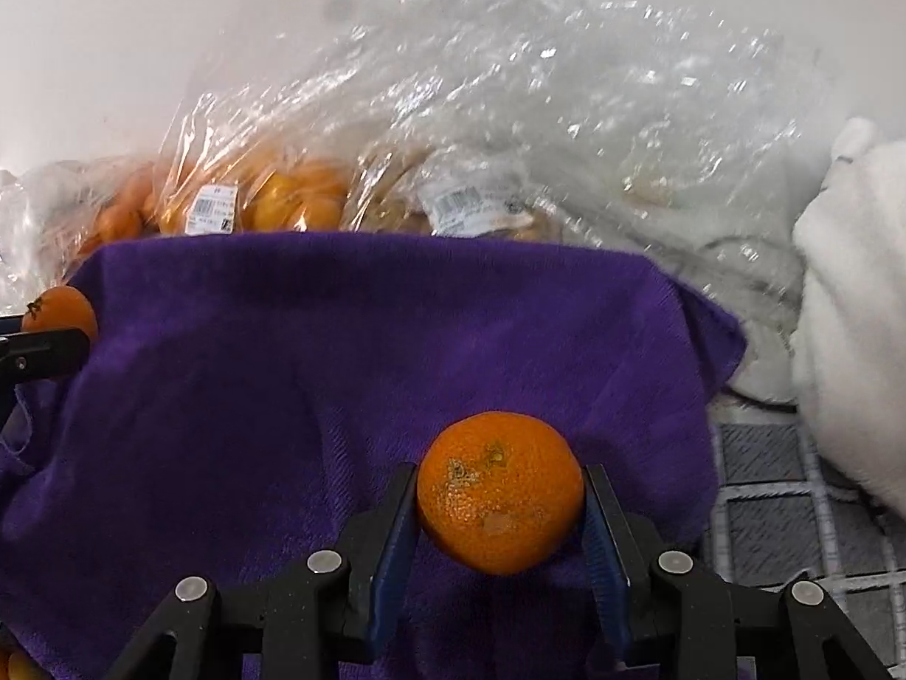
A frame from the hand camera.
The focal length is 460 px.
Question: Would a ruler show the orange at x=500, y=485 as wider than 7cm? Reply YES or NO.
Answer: NO

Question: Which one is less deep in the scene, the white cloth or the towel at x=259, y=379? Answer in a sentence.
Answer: Pretty sure it's the white cloth.

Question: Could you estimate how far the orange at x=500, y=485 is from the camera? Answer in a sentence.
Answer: It's roughly 9.9cm from the lens.

